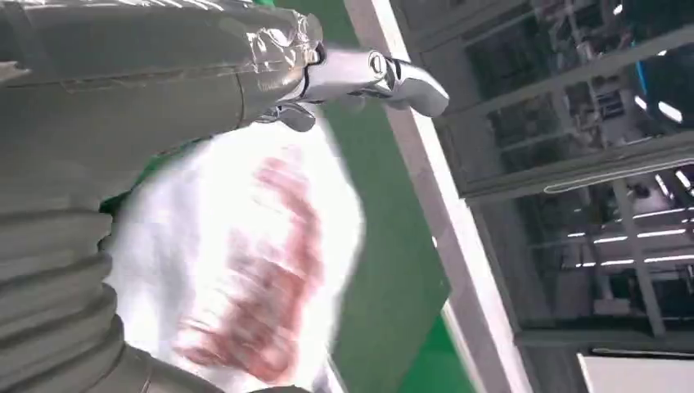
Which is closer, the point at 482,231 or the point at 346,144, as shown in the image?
the point at 346,144

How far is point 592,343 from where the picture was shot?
2.34m

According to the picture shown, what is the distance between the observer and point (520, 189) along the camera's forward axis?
7.459 ft

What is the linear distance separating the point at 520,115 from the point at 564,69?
0.34m

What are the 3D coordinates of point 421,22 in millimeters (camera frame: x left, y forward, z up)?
(-449, 2296, 1159)

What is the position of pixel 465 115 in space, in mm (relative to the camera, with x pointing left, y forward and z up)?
(-758, 2358, 556)

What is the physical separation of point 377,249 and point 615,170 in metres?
2.07

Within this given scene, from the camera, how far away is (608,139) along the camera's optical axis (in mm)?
2036

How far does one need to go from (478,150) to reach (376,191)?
199.1cm

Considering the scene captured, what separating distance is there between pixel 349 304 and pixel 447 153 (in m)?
2.07

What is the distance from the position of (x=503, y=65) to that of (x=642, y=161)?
0.95m

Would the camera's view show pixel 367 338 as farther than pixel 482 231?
No

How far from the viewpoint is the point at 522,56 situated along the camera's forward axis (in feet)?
6.95

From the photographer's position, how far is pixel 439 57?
2320mm

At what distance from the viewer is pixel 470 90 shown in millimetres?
2307

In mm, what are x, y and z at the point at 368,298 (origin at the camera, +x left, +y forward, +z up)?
(-24, 532, -152)

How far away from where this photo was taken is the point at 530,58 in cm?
210.2

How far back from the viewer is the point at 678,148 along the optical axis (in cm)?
186.5

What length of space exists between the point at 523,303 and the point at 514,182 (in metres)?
0.96

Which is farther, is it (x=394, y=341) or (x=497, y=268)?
(x=497, y=268)

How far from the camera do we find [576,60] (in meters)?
1.99
